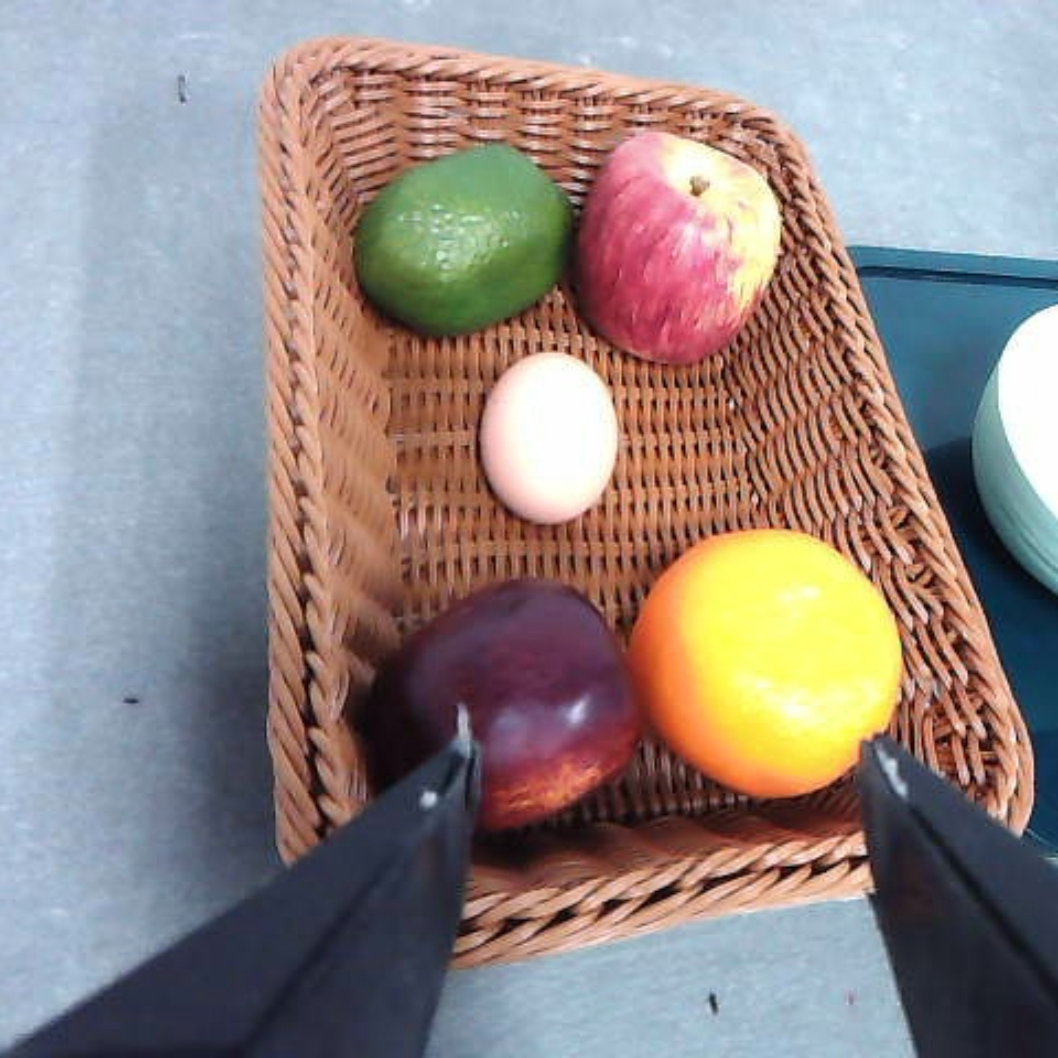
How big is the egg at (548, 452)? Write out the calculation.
True size ~ 5.5 cm
Opposite edges: (548, 353), (548, 523)
Size in the image = 523 - 353 = 170 px
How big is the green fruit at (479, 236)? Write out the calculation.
True size ~ 7.6 cm
Opposite edges: (358, 277), (569, 207)
Size in the image = sqrt((569 - 358)**2 + (277 - 207)**2) = 222 px
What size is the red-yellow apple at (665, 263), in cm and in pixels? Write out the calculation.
True size ~ 7.5 cm
Opposite edges: (624, 346), (720, 153)
Size in the image = sqrt((720 - 624)**2 + (346 - 153)**2) = 216 px
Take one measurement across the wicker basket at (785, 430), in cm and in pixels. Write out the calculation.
True size ~ 19.7 cm
Opposite edges: (273, 451), (905, 424)
Size in the image = sqrt((905 - 273)**2 + (451 - 424)**2) = 633 px
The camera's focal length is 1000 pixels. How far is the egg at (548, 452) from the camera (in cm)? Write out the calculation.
Distance from the camera = focal length * true size / size in the image = 1000 * 5.5 / 170 = 32.4 cm
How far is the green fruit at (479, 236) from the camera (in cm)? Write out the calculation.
Distance from the camera = focal length * true size / size in the image = 1000 * 7.6 / 222 = 34.2 cm
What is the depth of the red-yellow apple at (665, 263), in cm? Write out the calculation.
Distance from the camera = focal length * true size / size in the image = 1000 * 7.5 / 216 = 34.7 cm
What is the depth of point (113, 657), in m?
0.286
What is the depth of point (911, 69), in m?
0.570
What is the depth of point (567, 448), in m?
0.309
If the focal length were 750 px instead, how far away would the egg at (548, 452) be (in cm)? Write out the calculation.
Distance from the camera = focal length * true size / size in the image = 750 * 5.5 / 170 = 24.3 cm
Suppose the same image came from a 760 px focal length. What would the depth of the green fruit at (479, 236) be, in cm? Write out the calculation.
Distance from the camera = focal length * true size / size in the image = 760 * 7.6 / 222 = 26.0 cm
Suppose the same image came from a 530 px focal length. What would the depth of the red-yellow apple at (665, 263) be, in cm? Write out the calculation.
Distance from the camera = focal length * true size / size in the image = 530 * 7.5 / 216 = 18.4 cm
